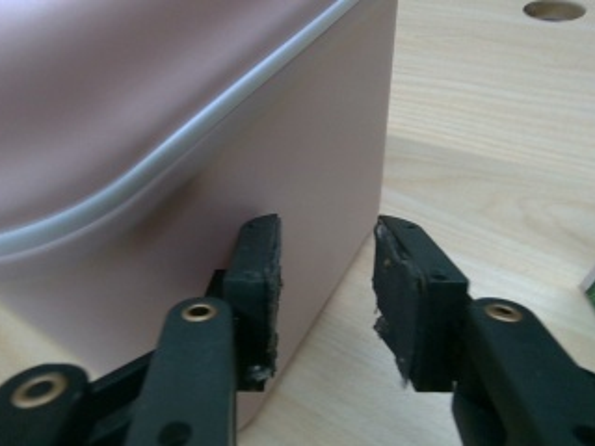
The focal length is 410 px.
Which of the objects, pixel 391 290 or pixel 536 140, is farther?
pixel 536 140

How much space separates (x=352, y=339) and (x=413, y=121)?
0.165 m

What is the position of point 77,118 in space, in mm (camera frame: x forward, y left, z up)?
(62, 34, 16)

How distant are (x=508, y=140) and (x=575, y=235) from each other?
0.256ft

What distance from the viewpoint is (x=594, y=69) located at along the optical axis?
0.295m

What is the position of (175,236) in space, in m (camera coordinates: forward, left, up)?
(0.073, 0.022, -0.003)

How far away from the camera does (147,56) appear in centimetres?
6.7

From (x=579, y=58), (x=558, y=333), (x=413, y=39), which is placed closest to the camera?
(x=558, y=333)

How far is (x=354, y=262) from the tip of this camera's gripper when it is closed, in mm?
95

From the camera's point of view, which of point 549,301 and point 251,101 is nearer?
point 251,101

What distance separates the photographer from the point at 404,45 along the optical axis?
350mm

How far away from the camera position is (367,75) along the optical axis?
0.417 ft

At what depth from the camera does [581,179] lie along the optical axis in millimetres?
224

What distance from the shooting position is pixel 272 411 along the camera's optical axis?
161mm

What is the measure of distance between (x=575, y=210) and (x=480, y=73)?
145 mm

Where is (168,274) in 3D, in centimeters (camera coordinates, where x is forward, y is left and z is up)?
(7.4, 2.4, -0.9)

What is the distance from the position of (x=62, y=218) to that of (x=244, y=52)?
4.6 centimetres

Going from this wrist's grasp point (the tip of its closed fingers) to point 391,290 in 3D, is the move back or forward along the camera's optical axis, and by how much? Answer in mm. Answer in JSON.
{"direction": "back", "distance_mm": 22}

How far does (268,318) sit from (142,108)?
0.043 meters

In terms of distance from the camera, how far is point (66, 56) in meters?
0.059

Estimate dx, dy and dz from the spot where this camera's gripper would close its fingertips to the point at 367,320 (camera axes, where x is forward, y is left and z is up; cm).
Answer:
(7.0, -2.4, -3.8)

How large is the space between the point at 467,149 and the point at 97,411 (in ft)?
0.805

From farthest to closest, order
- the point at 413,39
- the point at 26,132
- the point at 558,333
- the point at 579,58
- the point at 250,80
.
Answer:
the point at 413,39 > the point at 579,58 > the point at 558,333 > the point at 250,80 > the point at 26,132

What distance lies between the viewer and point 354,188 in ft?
0.548

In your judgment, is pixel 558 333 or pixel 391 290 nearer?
pixel 391 290

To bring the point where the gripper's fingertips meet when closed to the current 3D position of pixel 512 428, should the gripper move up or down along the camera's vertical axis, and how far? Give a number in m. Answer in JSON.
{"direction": "down", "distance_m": 0.020}

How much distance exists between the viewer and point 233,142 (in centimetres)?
7.5
